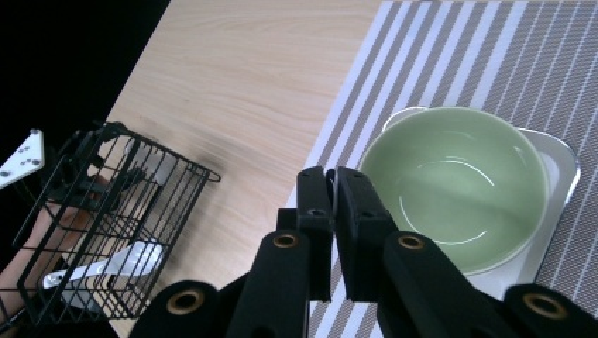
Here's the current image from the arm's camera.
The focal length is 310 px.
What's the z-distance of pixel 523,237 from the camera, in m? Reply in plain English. Roughly 0.186 m.
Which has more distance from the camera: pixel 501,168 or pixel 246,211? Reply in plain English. pixel 246,211
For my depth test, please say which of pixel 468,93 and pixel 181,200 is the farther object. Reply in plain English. It would be pixel 181,200.
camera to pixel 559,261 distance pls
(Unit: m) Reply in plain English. Roughly 0.221 m.
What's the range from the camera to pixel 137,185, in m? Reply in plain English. Pixel 137,185 sits about 0.504 m away.
